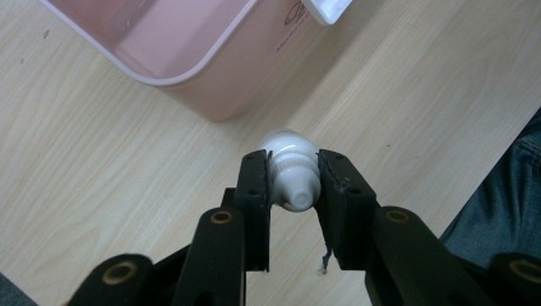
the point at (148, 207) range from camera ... 0.25 metres
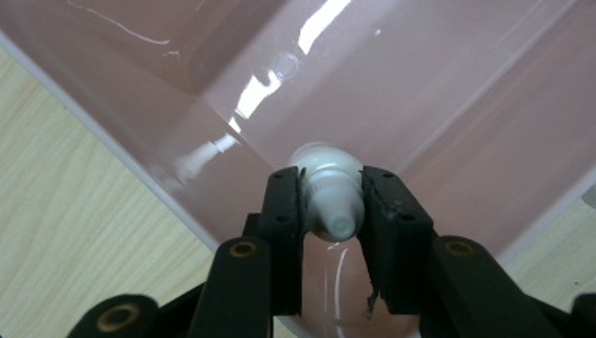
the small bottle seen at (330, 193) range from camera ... 0.09 metres
